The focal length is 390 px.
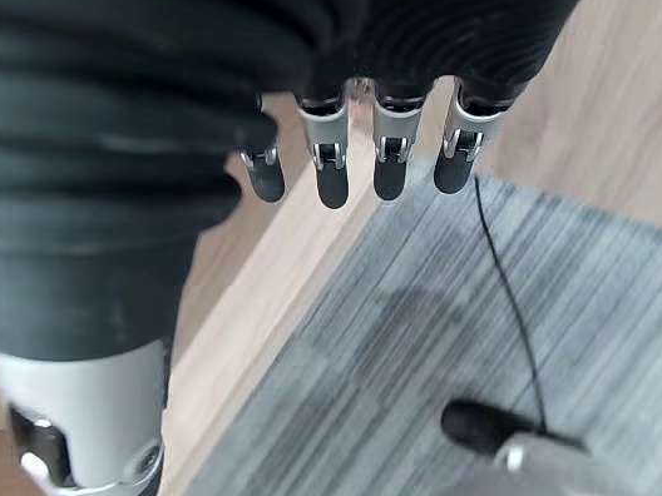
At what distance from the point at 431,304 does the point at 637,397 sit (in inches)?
10.79

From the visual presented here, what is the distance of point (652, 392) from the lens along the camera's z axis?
0.49m

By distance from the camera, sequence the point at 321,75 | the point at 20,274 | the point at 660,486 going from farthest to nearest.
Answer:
the point at 660,486
the point at 321,75
the point at 20,274

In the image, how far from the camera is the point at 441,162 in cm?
16.6

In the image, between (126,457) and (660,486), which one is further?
(660,486)

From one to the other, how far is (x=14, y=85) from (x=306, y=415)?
0.63m

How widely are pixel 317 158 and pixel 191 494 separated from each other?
67.4cm

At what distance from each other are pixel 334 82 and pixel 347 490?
615mm

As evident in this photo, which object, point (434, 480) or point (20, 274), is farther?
point (434, 480)

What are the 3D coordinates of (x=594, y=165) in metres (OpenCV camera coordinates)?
(0.287, -0.088, 0.447)

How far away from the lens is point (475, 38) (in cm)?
6.5

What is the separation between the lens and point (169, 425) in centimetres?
58.6

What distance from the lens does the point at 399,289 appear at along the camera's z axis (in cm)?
61.2

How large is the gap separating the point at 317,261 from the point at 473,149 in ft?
1.48

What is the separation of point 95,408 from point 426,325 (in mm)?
563

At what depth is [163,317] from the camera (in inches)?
2.61

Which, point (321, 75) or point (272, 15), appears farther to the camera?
point (321, 75)

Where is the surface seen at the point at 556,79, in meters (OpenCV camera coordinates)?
(0.195, -0.144, 0.362)

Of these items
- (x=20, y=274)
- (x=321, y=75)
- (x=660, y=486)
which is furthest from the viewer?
(x=660, y=486)

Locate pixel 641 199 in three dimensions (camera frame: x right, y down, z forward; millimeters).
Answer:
(354, -53, 467)

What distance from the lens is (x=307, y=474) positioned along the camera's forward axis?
1.886 ft

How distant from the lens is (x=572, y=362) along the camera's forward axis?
1.716 feet

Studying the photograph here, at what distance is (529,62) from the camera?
7.6cm
